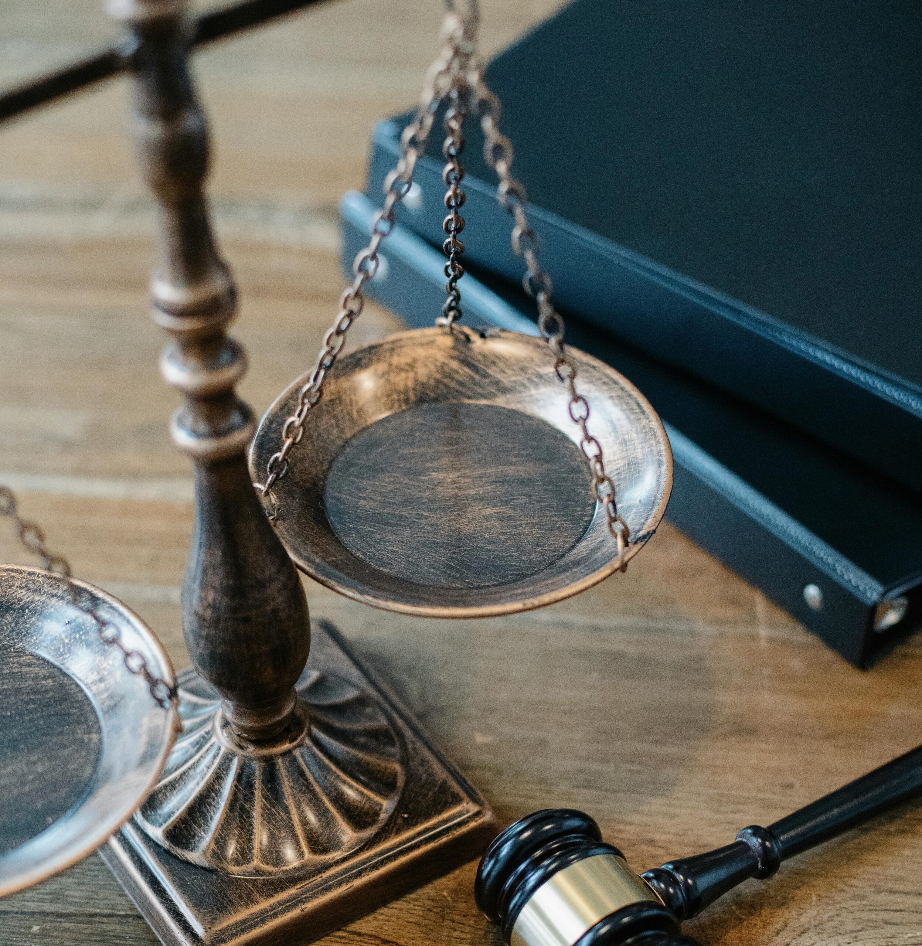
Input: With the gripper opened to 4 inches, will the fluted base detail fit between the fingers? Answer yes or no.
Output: Yes
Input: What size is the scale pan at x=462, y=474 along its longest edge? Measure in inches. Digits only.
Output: 4.0
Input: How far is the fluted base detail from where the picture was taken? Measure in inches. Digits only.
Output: 17.0
